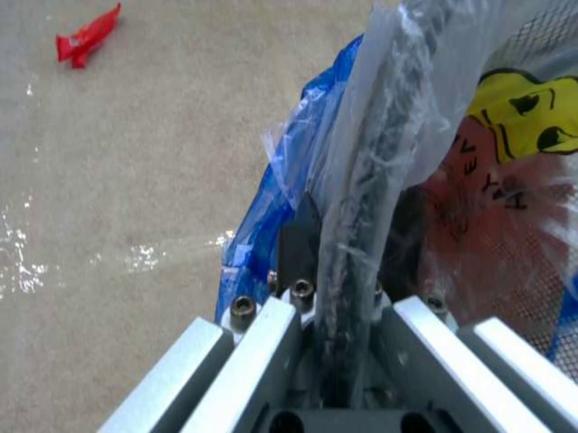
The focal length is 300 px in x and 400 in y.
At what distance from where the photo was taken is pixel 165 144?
666 millimetres

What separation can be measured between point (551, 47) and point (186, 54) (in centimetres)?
86.0

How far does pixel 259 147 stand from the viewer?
69.8 cm

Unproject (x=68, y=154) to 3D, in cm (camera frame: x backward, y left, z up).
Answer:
(-60.5, 45.8, 9.5)

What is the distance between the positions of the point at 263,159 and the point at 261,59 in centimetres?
33.2

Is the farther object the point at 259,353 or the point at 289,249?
the point at 289,249

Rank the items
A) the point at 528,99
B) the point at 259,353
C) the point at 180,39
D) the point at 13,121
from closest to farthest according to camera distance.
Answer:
1. the point at 259,353
2. the point at 528,99
3. the point at 13,121
4. the point at 180,39

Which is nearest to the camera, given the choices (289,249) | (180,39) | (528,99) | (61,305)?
(289,249)

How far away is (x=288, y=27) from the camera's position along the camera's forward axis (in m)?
1.000

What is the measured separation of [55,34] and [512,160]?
1011 mm

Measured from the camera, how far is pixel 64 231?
20.80 inches

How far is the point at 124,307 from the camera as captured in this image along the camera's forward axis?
1.595ft

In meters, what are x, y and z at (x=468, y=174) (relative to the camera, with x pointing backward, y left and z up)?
(-0.188, -0.116, 0.020)

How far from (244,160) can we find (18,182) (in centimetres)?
43.5

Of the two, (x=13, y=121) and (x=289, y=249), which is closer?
(x=289, y=249)

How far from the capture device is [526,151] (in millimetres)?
169

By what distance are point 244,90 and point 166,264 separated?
17.00 inches

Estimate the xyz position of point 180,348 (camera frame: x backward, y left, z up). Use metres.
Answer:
(-0.077, 0.029, -0.026)

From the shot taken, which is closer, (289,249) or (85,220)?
(289,249)

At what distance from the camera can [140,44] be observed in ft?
2.666

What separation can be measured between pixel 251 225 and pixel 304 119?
1.87 inches

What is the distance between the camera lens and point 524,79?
0.144m

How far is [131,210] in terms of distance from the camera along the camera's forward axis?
0.572 metres
